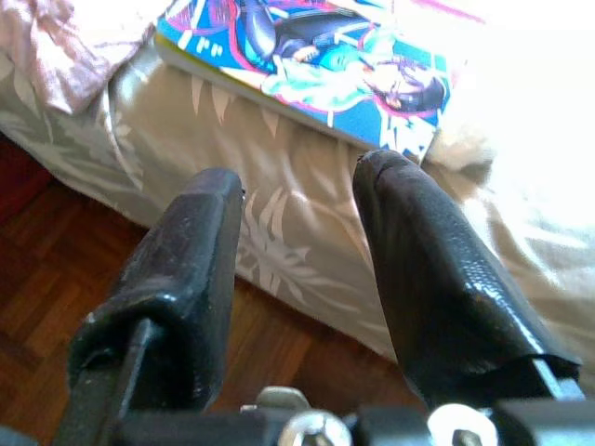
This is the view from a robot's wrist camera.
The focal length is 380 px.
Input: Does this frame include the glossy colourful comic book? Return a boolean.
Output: True
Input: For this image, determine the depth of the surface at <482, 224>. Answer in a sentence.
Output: The camera is separated from the surface at <482, 224> by 24.0 cm.
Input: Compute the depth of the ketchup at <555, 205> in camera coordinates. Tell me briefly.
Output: I can't tell, because I don't see any ketchup.
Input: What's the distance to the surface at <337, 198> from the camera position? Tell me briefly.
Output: The surface at <337, 198> sits 26.0 cm from the camera.
